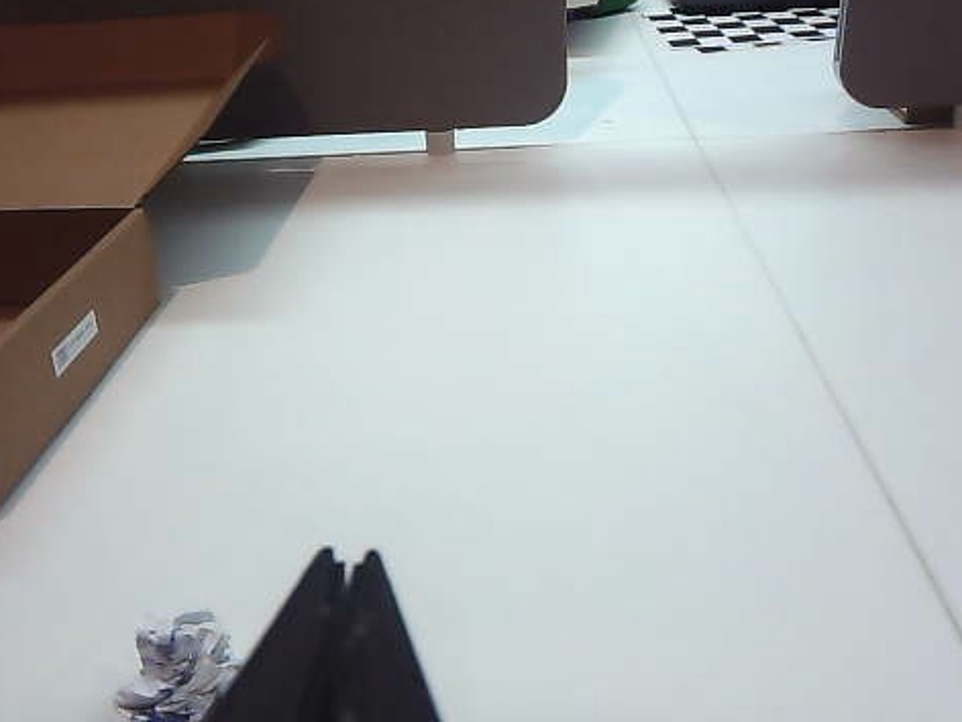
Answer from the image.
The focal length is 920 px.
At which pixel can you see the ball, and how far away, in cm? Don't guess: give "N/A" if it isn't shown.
column 178, row 663, 29.3 centimetres
